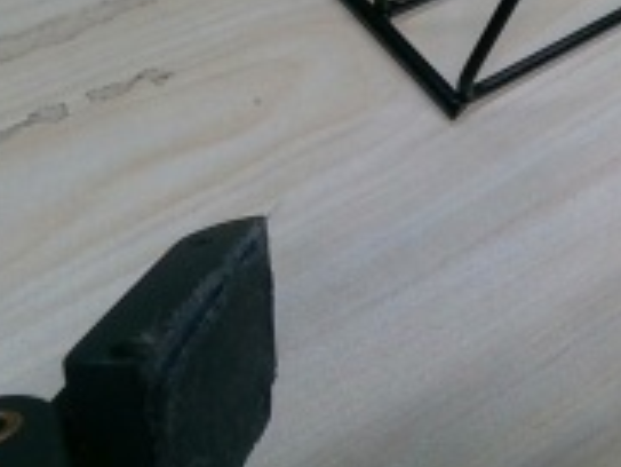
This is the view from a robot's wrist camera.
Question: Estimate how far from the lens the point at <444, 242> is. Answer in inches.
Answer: Roughly 6.0 inches.

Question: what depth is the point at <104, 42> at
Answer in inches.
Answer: Roughly 7.3 inches.

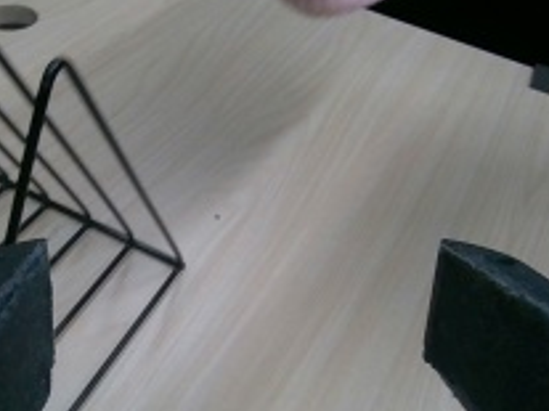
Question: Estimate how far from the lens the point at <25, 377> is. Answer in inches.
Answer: Roughly 3.1 inches.

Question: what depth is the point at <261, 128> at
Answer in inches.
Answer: Roughly 17.5 inches.

